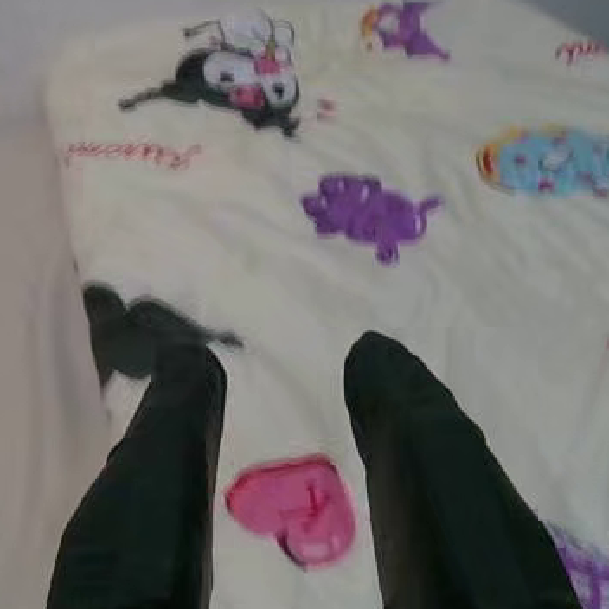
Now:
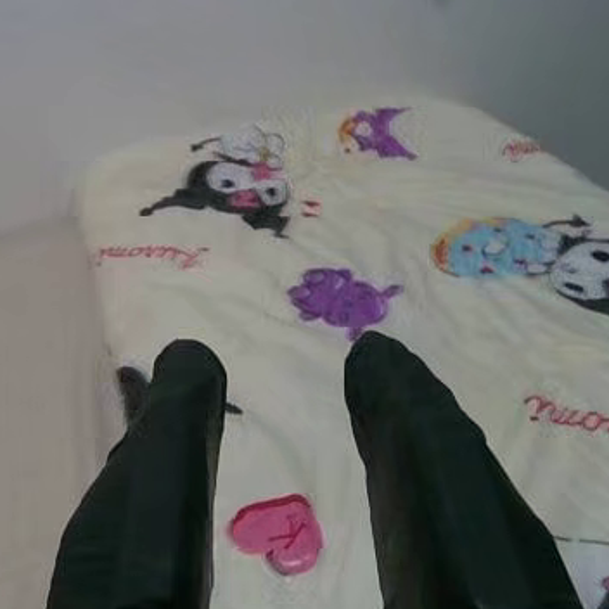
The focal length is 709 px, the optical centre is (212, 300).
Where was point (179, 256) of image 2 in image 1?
[165, 157]
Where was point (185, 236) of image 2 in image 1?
[175, 134]
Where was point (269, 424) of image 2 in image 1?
[278, 360]
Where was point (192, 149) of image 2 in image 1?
[185, 35]
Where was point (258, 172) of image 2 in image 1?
[263, 65]
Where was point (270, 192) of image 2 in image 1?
[278, 89]
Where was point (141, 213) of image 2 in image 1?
[120, 106]
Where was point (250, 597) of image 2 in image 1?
[256, 596]
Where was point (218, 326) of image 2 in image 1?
[215, 237]
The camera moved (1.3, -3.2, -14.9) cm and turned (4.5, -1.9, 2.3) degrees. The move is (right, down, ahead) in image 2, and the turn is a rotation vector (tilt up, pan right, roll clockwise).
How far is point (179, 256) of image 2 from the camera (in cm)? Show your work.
In image 1: (165, 157)
Lens distortion: small
With the camera's turn undone = (165, 157) rotated by (-4.5, 1.9, -2.3) degrees = (185, 216)
Disparity in y = 216 - 256 = -40 px
Pixels from centre = 216 - 300 = -84 px
Depth = (focal length · move down - pixels from centre · move ahead) / disparity = (709 · (-3.2) - (-84) · (-14.9)) / (-40) = (-2268.8 - 1251.6) / (-40) = -3520.4 / (-40) = 88.0 cm
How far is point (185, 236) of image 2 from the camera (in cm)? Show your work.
In image 1: (175, 134)
Lens distortion: small
With the camera's turn undone = (175, 134) rotated by (-4.5, 1.9, -2.3) degrees = (194, 193)
Disparity in y = 193 - 236 = -43 px
Pixels from centre = 193 - 300 = -107 px
Depth = (focal length · move down - pixels from centre · move ahead) / disparity = (709 · (-3.2) - (-107) · (-14.9)) / (-43) = (-2268.8 - 1594.3) / (-43) = -3863.1 / (-43) = 89.8 cm
